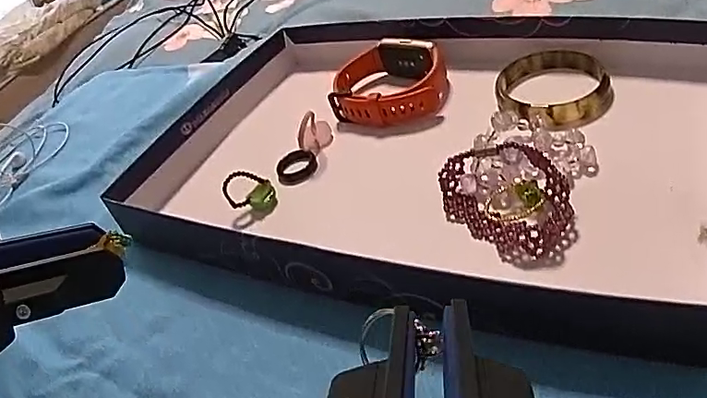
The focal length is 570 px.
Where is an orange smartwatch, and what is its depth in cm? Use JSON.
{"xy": [402, 59], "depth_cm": 33.5}
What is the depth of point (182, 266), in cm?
26.0
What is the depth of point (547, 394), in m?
0.17
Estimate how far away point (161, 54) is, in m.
0.81
